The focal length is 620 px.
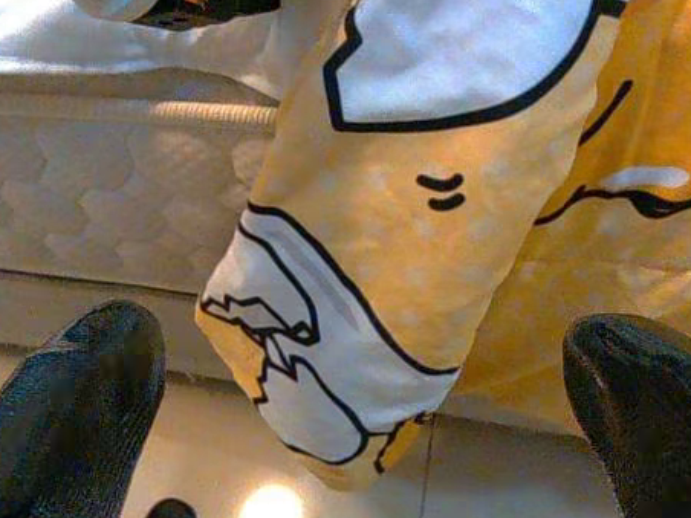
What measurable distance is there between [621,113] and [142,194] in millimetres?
296

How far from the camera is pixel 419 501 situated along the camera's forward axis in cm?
70.2

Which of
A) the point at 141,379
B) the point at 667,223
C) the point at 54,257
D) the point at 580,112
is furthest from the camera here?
the point at 54,257

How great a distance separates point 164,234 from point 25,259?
170 mm

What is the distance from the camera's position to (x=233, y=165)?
0.375 meters

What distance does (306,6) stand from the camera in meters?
0.272

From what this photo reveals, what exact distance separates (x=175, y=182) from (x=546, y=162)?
0.248 meters

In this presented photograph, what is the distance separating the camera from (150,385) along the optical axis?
96mm

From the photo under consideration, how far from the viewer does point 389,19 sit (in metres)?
0.224

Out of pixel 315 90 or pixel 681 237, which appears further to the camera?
pixel 681 237

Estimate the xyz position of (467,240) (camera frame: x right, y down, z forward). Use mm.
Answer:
(50, -7, 260)

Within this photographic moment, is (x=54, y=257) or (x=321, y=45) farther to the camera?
(x=54, y=257)

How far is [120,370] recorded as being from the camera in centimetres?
8.3

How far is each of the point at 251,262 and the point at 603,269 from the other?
19.5 cm

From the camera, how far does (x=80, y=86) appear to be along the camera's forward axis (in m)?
0.353

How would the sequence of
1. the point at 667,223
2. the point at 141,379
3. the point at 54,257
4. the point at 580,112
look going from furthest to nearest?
the point at 54,257 > the point at 667,223 > the point at 580,112 > the point at 141,379

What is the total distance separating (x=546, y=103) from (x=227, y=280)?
0.229 meters

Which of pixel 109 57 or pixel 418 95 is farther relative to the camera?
pixel 109 57

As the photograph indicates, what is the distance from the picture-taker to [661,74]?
267 millimetres

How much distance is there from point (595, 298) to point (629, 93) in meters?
0.131

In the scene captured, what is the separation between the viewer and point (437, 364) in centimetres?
32.4

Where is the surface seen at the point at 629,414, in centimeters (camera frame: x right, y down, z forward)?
(3.9, 2.1, 8.5)

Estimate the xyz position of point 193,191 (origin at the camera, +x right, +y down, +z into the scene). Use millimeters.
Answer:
(-101, -44, 402)
